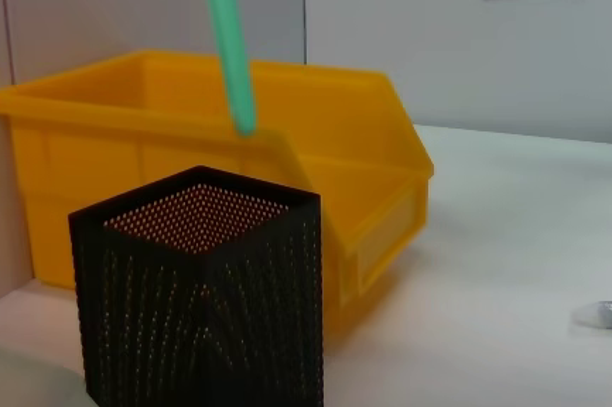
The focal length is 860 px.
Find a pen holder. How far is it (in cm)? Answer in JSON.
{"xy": [197, 266], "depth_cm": 30.6}
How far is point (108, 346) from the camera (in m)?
0.345
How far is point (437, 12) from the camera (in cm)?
84.9
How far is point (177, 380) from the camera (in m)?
0.328
